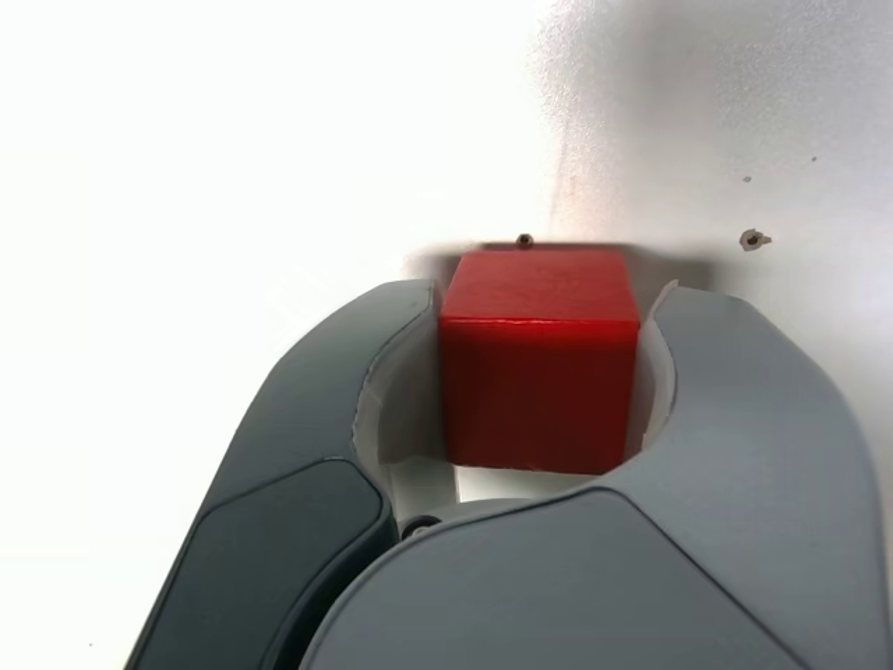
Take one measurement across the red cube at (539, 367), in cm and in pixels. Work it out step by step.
Physical span ≈ 5.3 cm
Edge pixels: (539, 250), (539, 469)
Span in the image = 469 - 250 = 219 px
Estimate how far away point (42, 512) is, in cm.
25.9
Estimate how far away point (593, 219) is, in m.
0.143
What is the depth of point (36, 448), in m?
0.236
